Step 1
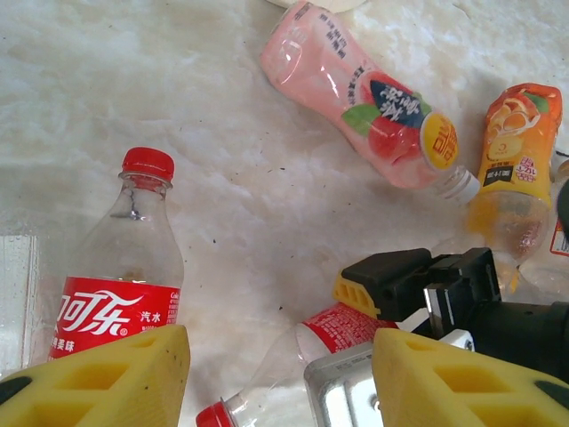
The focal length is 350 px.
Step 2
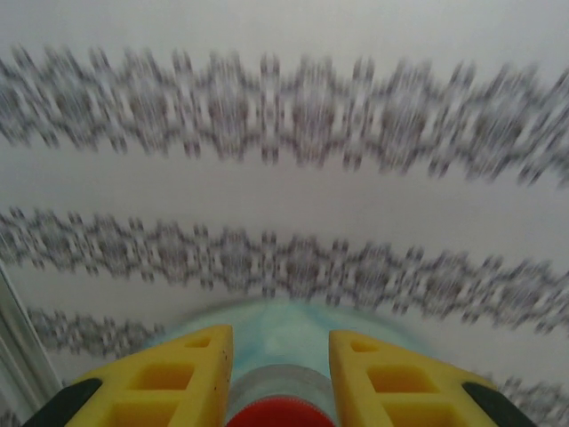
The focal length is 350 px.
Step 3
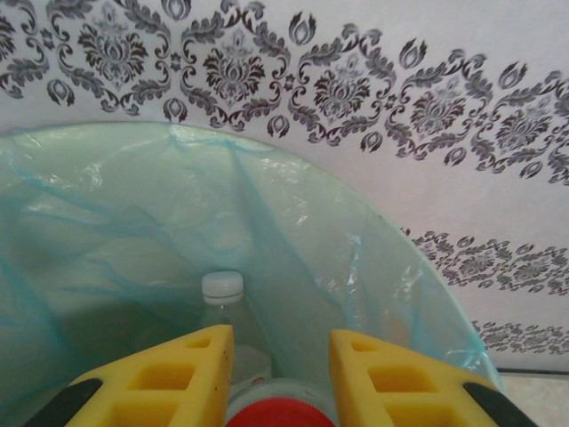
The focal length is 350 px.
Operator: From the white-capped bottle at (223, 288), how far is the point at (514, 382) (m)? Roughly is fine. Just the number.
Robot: 0.47
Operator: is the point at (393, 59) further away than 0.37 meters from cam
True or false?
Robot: False
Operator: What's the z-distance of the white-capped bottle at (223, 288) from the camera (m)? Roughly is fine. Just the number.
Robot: 0.23
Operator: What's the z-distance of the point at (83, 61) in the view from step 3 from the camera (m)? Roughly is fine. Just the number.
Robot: 0.17
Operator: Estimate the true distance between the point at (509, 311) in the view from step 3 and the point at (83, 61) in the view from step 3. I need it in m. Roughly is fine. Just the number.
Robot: 0.45
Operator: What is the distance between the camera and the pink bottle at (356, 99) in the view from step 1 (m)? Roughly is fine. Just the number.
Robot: 0.27
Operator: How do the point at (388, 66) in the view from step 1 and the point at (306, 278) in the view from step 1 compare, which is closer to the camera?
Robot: point at (306, 278) in the view from step 1
